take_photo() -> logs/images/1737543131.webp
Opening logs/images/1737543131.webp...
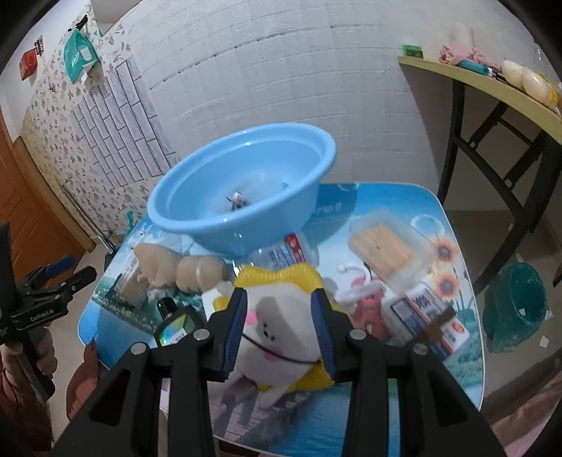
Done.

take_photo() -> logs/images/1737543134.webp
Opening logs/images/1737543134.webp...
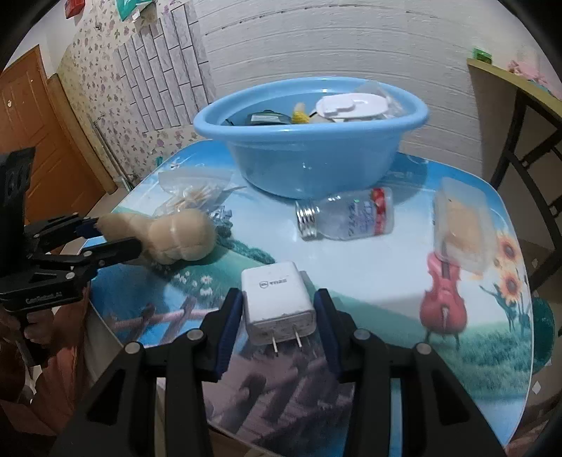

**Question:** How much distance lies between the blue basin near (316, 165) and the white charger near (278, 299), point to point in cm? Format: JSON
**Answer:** {"value_cm": 10.3}

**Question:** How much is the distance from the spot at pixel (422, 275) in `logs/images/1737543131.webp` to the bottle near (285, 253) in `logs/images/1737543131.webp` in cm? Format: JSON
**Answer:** {"value_cm": 15.0}

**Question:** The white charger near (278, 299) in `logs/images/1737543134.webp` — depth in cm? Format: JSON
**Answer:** {"value_cm": 11.4}

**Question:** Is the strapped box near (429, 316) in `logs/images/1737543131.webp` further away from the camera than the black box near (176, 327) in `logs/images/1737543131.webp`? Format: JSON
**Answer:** {"value": false}

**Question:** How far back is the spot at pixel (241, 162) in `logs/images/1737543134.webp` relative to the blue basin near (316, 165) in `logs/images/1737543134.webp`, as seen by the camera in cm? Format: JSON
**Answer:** {"value_cm": 3.9}

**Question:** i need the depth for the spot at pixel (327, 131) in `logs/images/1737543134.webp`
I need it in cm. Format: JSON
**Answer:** {"value_cm": 11.5}

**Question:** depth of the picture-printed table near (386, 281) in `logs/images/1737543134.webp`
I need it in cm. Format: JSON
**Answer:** {"value_cm": 14.5}

